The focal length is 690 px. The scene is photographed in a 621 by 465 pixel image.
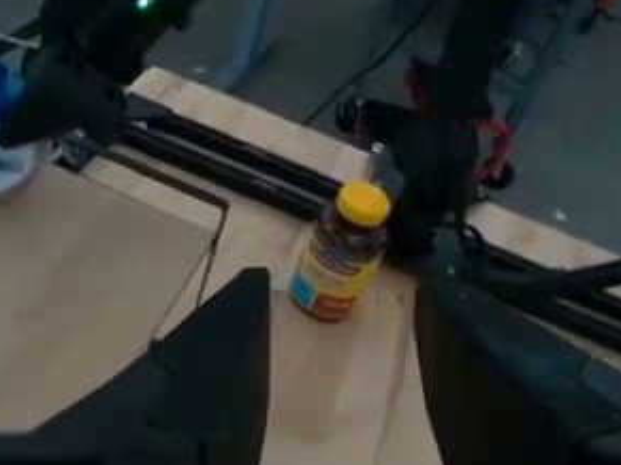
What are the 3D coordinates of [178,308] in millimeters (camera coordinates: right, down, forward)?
(-114, 64, 596)

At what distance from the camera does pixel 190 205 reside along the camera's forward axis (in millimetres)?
761

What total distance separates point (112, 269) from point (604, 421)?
435 mm

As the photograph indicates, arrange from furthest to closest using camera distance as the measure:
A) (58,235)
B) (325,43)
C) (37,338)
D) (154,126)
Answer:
(325,43), (154,126), (58,235), (37,338)

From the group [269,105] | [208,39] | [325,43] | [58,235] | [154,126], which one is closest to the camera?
[58,235]

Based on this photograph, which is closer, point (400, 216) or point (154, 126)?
point (400, 216)

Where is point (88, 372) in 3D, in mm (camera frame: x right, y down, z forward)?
(-130, 81, 404)

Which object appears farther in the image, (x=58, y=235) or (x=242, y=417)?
(x=58, y=235)

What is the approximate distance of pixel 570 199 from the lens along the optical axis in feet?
8.94

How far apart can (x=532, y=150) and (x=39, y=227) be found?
2739mm

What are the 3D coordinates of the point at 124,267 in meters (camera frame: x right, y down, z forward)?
(-0.127, 0.024, 0.471)

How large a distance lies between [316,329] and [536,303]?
0.868 feet

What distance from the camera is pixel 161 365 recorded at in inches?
2.86

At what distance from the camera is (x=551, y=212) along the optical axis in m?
2.62

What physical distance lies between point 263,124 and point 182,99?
11.3 centimetres

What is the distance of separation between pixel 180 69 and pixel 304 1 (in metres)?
1.05

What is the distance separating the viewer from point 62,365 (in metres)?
0.40

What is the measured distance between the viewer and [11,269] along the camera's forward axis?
44.1 cm

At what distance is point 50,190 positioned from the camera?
0.50m

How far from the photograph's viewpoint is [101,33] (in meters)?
0.38

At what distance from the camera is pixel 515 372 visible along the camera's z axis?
0.07m

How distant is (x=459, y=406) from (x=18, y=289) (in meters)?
0.40

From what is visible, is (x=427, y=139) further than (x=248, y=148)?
No
